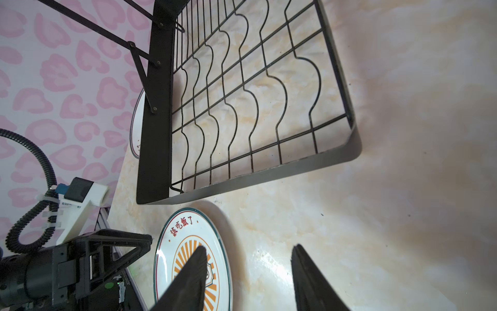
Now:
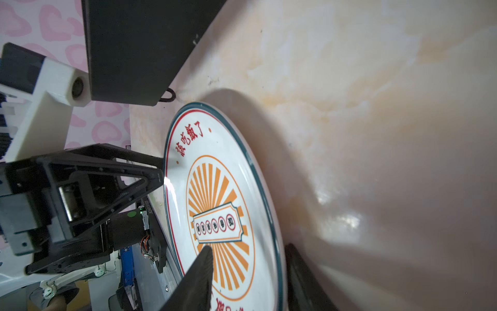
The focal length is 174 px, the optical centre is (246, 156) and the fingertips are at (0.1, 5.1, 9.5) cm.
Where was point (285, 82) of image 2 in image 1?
[257, 222]
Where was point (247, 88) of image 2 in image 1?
[238, 215]
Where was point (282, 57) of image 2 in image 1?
[256, 210]
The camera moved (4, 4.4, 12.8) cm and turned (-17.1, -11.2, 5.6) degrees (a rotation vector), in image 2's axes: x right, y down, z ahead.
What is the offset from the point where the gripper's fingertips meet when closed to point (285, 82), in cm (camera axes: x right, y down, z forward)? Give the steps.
Same point in image 1: (257, 222)
Lens distortion: small, but non-square pixels can throw off triangulation
Depth ≈ 9.4 cm
Right of the camera ≈ 2.1 cm
Down from the camera ≈ -3.7 cm
Offset = (right, down, depth) - fingertips = (2.1, -3.7, 9.4) - (0.1, 5.1, 9.5) = (2.0, -8.8, -0.1) cm
If I closed now, would that point be between the fingertips? no
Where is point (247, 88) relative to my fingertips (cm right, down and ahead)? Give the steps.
Same point in image 1: (238, 215)
Lens distortion: small, but non-square pixels can throw off triangulation
Depth ≈ 11.8 cm
Right of the camera ≈ 0.0 cm
Down from the camera ≈ -4.3 cm
Offset = (right, down, depth) - fingertips = (0.0, -4.3, 11.8) - (0.1, 5.1, 9.5) = (-0.1, -9.4, 2.3) cm
If I closed now, would that point be between the fingertips? no
